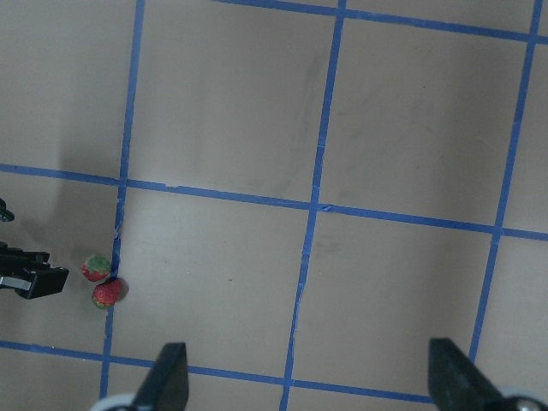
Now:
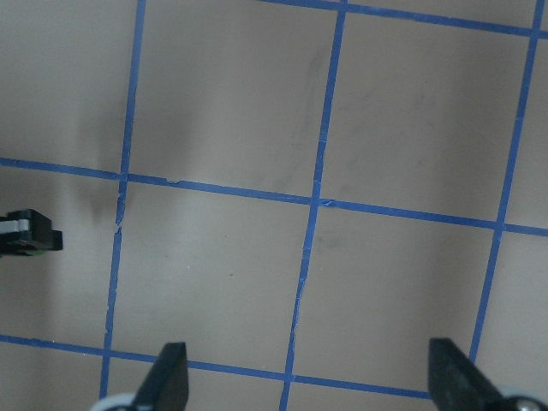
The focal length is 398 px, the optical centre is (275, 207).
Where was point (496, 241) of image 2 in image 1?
[494, 246]
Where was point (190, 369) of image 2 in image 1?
[190, 374]
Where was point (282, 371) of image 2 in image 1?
[282, 375]
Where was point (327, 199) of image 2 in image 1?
[326, 204]
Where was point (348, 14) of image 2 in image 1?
[346, 19]
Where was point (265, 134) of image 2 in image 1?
[264, 140]
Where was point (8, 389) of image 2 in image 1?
[7, 395]
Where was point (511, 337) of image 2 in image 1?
[510, 341]
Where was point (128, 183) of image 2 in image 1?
[127, 189]
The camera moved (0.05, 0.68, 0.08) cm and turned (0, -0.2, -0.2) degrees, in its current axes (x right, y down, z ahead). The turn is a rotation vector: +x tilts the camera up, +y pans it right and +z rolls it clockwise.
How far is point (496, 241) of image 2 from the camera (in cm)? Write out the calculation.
Same point in image 1: (494, 246)
Lens distortion: small
With the camera's turn undone = (494, 246) rotated by (0, 0.2, 0.2) degrees = (496, 247)
Shift in y = 247 - 241 = 6 px, too small to triangulate
Estimated depth ≈ 50.8 cm
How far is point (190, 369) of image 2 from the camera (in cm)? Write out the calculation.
Same point in image 1: (190, 374)
Lens distortion: small
With the camera's turn undone = (190, 374) rotated by (0, 0.2, 0.2) degrees = (191, 374)
Shift in y = 374 - 369 = 5 px, too small to triangulate
Estimated depth ≈ 53.1 cm
